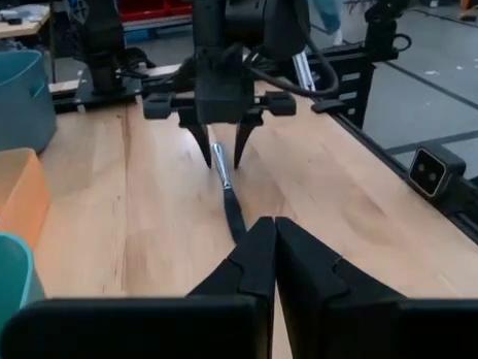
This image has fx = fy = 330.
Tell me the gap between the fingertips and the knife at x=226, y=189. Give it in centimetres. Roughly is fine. 31 cm
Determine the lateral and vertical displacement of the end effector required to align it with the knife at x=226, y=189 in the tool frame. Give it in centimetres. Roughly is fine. left: 3 cm and down: 10 cm
